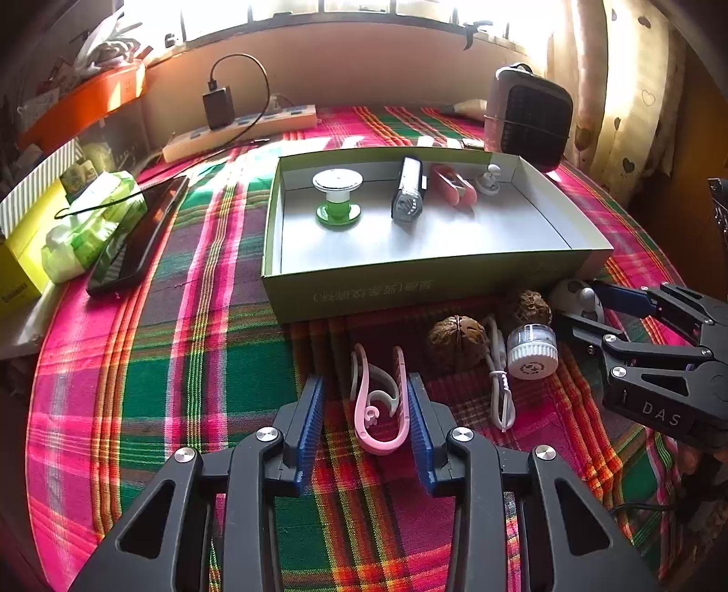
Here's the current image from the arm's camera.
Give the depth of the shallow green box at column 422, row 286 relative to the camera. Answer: 138 mm.
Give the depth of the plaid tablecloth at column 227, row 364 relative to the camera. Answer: 131 mm.
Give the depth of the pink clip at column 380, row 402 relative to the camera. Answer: 122 mm.
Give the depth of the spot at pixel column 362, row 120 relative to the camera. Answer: 374 mm.
